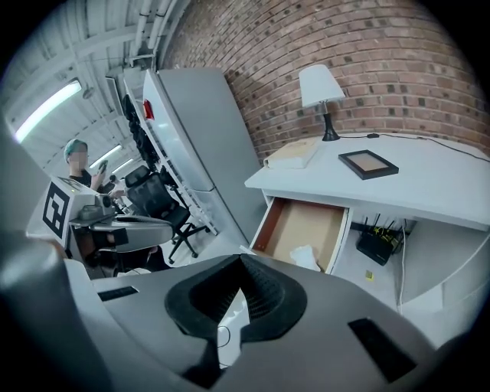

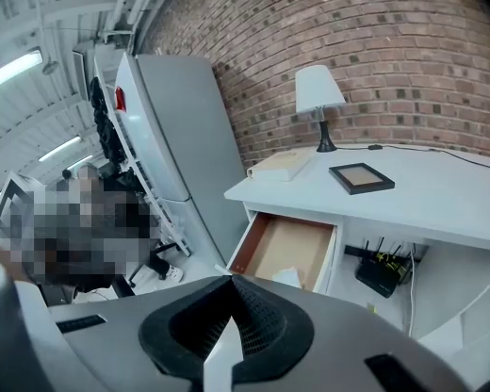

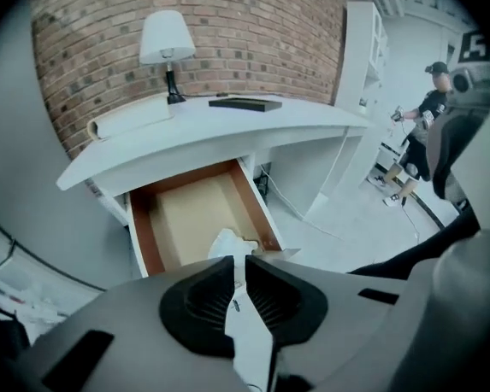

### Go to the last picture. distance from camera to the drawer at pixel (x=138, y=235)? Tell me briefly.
8.6in.

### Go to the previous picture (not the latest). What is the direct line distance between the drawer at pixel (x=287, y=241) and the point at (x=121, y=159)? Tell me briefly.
I'd say 65.5in.

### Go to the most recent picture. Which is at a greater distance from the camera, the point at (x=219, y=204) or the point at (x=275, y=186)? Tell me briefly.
I think the point at (x=275, y=186).

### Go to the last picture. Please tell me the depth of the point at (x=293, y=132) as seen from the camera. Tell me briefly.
It's about 11.6in away.

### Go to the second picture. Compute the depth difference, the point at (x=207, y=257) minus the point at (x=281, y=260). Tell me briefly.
22.5in.

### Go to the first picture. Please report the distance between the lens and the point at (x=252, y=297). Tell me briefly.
It's about 3.2in away.

